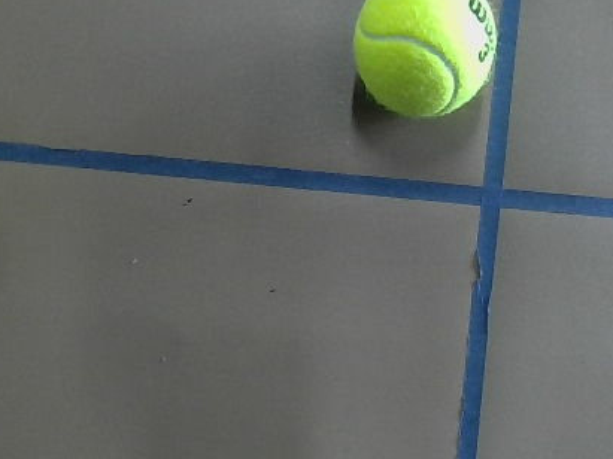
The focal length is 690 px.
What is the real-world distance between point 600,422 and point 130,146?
284 mm

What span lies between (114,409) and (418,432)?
0.522 feet

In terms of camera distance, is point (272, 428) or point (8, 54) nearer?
point (272, 428)

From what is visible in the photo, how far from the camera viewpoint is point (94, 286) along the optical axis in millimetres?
372

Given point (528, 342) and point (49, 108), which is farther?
point (49, 108)

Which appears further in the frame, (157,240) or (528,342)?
(157,240)

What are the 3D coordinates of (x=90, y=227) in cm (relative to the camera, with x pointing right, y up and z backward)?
(-11.3, 0.1, -37.5)

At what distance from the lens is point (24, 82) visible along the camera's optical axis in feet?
1.263

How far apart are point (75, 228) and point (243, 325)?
10.3cm

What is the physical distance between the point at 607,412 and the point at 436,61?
197mm

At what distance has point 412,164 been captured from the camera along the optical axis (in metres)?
0.360

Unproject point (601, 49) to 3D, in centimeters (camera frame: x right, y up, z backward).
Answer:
(15.4, 9.4, -35.5)

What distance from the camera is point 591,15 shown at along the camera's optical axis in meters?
0.357

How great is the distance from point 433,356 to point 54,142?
0.230 meters

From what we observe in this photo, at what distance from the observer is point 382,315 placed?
0.355 m

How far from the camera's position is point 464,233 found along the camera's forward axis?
35.5cm

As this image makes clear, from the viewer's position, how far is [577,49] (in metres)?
0.356

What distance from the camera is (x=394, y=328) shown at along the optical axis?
354mm

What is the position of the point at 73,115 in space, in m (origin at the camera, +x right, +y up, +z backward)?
(-0.123, 0.060, -0.381)

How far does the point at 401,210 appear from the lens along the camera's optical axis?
359mm

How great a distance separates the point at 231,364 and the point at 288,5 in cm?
19.2
